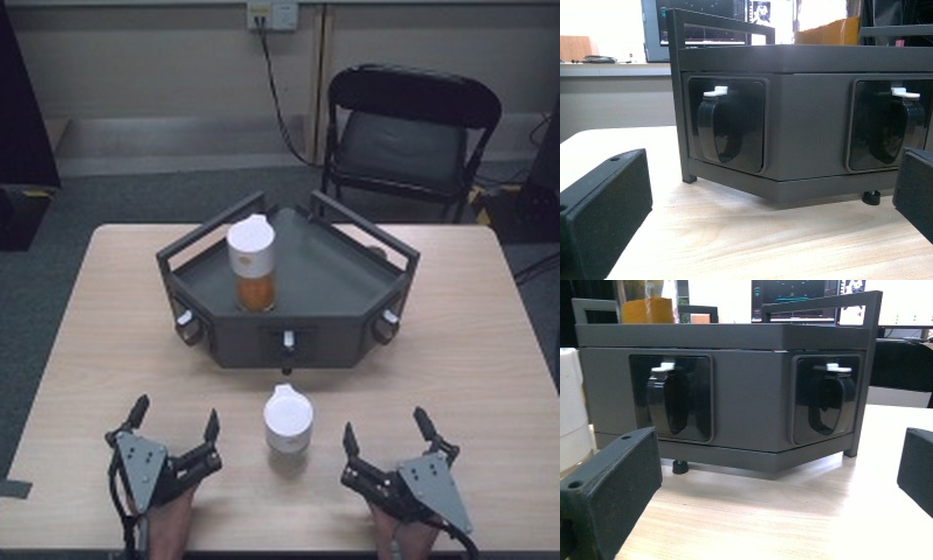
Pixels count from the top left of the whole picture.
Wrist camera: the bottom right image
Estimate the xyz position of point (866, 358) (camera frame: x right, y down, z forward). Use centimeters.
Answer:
(11.6, -5.9, 24.0)

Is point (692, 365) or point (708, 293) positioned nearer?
point (692, 365)

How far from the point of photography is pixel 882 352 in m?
0.885

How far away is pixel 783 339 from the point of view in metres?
0.190

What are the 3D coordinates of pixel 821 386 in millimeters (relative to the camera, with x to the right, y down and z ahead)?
(65, -29, 218)

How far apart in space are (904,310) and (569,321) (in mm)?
1998

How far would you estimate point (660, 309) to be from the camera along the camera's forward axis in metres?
0.234

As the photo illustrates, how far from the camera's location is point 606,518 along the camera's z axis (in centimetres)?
6.4

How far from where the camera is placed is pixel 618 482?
70 mm

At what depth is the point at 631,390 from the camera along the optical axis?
0.244 metres

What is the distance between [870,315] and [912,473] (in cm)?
19.3

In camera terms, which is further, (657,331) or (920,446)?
(657,331)

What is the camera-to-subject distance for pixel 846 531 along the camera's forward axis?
0.174m

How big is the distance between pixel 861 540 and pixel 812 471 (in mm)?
93

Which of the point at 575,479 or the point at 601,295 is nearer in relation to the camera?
the point at 575,479

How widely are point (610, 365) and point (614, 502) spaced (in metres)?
0.214

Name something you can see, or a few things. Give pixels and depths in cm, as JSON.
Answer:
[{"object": "tray", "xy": [753, 390], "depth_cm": 20.7}]

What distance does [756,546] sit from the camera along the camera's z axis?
0.161 metres
